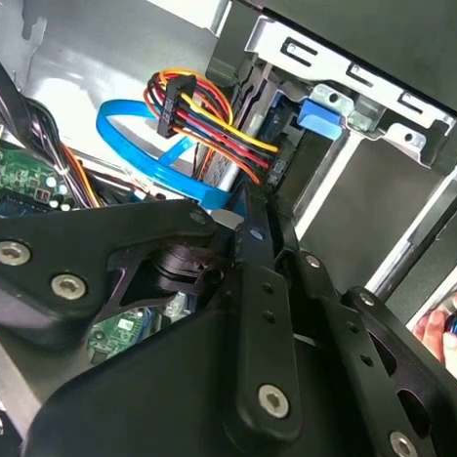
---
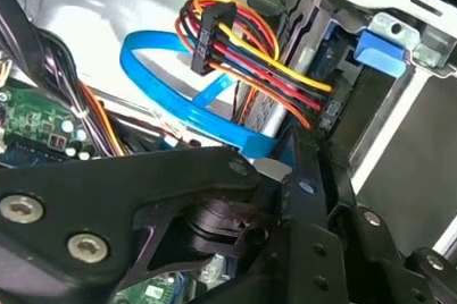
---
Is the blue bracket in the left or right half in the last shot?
right
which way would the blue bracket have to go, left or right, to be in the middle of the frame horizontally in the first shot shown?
left
